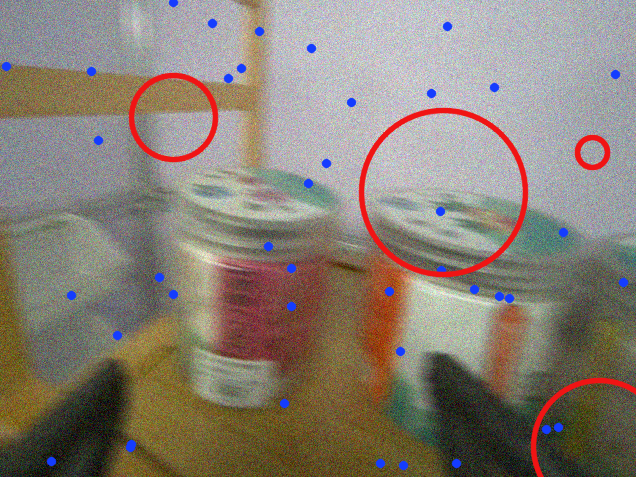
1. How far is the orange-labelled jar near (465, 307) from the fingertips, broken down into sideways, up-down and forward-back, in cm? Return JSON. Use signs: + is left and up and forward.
{"left_cm": -6.8, "up_cm": 0.2, "forward_cm": 2.3}
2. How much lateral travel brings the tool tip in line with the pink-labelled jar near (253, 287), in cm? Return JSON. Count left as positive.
{"left_cm": 0.9}
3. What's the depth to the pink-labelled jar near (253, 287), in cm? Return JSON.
{"value_cm": 12.9}
